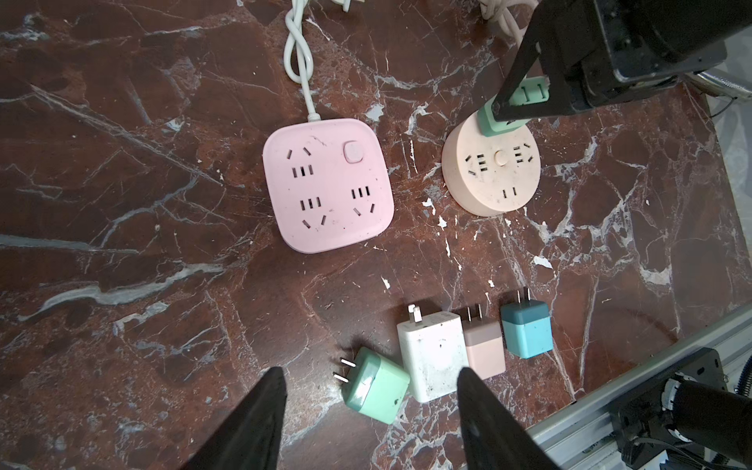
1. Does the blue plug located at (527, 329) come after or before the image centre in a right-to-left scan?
before
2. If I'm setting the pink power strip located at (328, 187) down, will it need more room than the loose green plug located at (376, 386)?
yes
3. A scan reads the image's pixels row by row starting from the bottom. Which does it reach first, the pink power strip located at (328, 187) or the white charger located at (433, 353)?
the white charger
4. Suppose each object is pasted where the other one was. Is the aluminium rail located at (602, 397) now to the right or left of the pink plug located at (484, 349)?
left
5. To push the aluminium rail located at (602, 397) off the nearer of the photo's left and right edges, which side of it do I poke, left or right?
left
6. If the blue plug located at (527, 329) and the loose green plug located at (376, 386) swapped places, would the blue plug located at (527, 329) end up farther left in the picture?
yes
